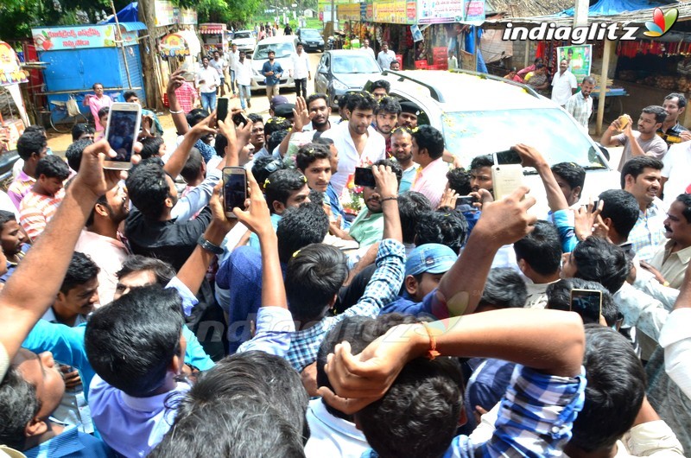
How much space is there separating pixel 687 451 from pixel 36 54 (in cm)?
1626

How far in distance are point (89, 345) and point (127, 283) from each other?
719mm

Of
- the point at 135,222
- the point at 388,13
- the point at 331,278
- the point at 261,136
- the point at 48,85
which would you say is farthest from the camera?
the point at 388,13

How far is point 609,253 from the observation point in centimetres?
234

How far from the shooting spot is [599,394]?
1.40 metres

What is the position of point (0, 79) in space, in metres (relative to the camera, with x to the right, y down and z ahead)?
(-6.59, -2.85, 10.19)

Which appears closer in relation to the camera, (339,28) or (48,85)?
(48,85)

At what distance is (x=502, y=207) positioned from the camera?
58.0 inches

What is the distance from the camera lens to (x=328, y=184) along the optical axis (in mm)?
4520

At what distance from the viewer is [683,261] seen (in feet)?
9.29

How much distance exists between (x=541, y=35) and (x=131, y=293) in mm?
11564

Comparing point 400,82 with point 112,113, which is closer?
point 112,113

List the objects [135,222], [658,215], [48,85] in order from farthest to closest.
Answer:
[48,85] → [658,215] → [135,222]

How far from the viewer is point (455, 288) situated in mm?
1608

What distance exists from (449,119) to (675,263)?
9.44 ft

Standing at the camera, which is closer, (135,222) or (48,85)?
(135,222)

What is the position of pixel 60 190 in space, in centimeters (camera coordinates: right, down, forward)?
(-214, -29, 401)

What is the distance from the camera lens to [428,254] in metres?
2.38

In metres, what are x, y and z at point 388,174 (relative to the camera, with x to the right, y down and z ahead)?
(0.20, -0.26, 2.55)

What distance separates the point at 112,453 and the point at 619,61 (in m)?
16.3

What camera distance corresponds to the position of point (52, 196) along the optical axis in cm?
396

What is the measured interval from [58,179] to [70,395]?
2.27m

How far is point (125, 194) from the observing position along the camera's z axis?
320 centimetres
